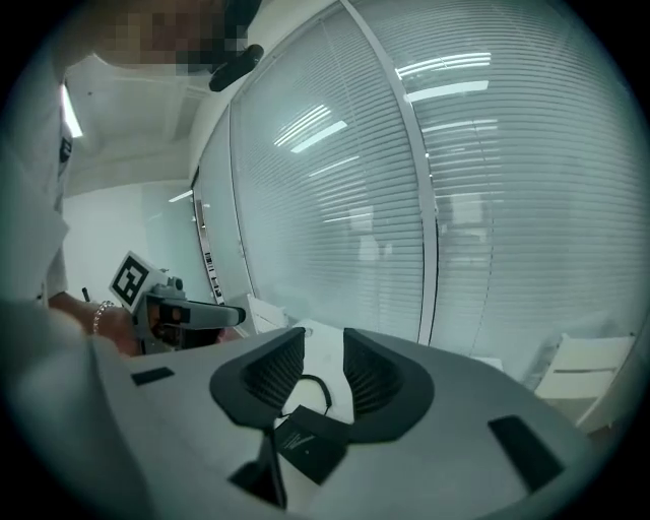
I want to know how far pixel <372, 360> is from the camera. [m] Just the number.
0.067
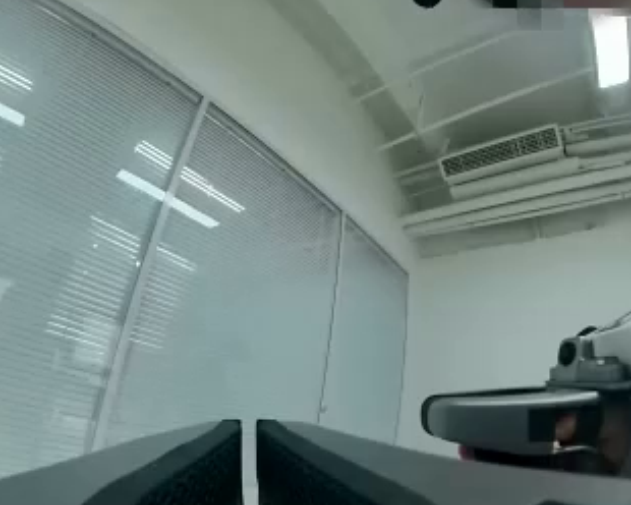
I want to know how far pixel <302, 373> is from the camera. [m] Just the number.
1.471
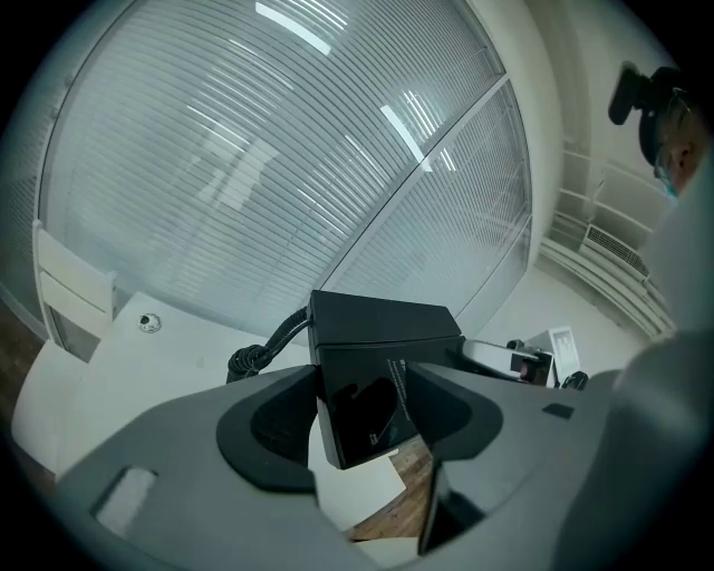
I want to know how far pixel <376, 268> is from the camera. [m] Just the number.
0.633
